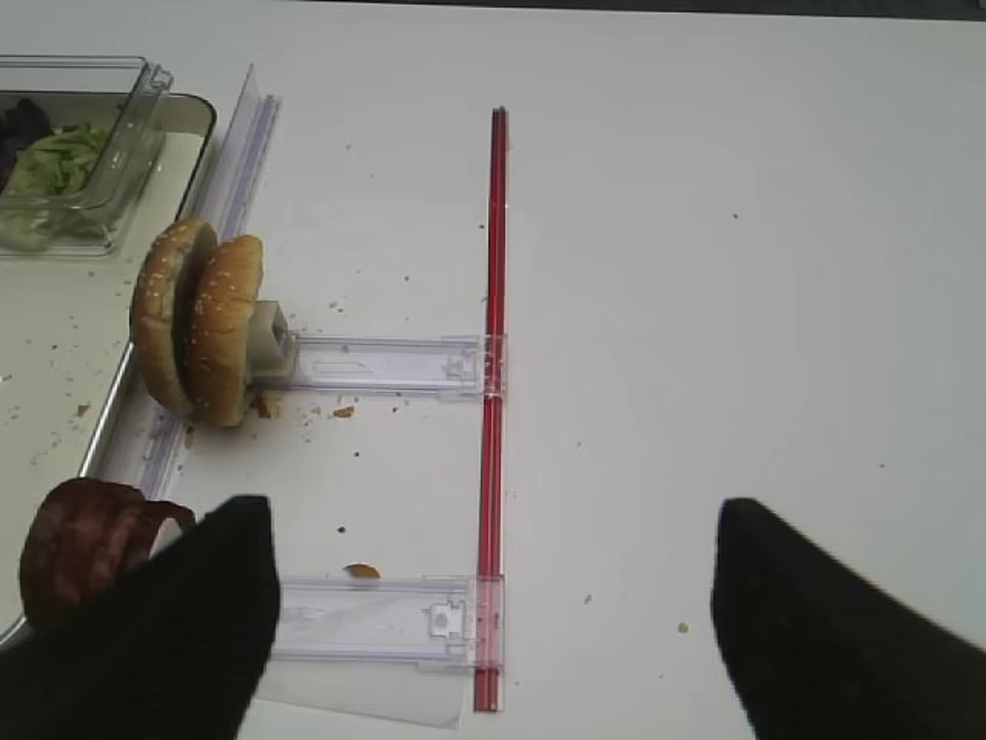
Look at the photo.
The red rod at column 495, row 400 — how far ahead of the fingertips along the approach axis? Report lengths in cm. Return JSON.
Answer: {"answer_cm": 26}
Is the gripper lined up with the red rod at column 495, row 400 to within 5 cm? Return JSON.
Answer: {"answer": false}
